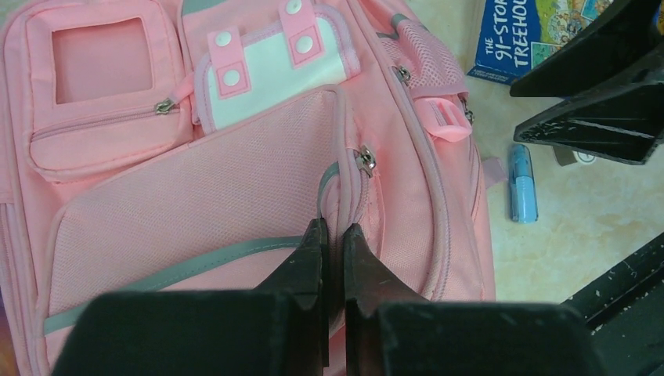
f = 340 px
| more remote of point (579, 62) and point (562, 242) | point (562, 242) |
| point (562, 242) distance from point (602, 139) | 17 cm |
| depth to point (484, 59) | 36 cm |
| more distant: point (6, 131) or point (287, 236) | point (6, 131) |
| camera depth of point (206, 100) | 24 cm |
